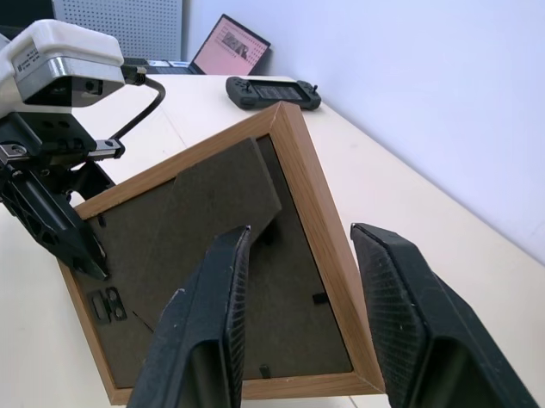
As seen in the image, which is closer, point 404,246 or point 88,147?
point 404,246

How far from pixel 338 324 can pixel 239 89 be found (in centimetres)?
61.5

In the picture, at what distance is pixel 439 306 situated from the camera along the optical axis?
0.206ft

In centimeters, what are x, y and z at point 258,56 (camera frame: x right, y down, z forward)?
(-3.8, -40.8, 93.4)

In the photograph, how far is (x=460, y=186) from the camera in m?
0.596

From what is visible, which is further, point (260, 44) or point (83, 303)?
point (260, 44)

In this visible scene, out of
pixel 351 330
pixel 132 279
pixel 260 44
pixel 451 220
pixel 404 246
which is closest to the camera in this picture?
pixel 404 246

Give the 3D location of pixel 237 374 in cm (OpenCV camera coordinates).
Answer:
(-0.7, 3.3, 6.6)

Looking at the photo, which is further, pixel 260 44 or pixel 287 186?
pixel 260 44

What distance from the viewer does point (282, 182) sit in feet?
0.448

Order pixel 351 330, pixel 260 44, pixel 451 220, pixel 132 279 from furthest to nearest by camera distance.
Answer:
pixel 260 44
pixel 451 220
pixel 132 279
pixel 351 330

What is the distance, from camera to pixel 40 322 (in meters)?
0.269

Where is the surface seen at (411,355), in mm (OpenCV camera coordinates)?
(26, 28, 63)

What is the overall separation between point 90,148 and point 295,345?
173mm

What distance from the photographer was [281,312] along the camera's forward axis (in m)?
0.146

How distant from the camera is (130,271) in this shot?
0.618ft

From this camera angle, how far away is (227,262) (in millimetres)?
75

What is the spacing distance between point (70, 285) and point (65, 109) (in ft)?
0.364

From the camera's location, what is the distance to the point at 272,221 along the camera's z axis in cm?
14.2

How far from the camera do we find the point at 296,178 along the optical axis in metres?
0.134

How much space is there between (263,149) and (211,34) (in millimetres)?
1106

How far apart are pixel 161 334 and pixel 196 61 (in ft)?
3.996

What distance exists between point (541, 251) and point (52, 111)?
2.090 feet
